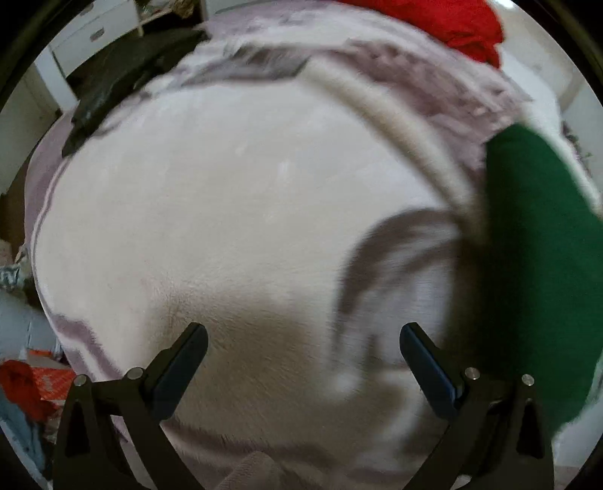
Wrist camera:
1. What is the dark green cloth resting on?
A bed with a pale blanket
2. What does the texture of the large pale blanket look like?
Soft and fuzzy, like fleece
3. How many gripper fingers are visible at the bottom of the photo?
Two
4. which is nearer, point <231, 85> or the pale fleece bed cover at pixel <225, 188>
the pale fleece bed cover at pixel <225, 188>
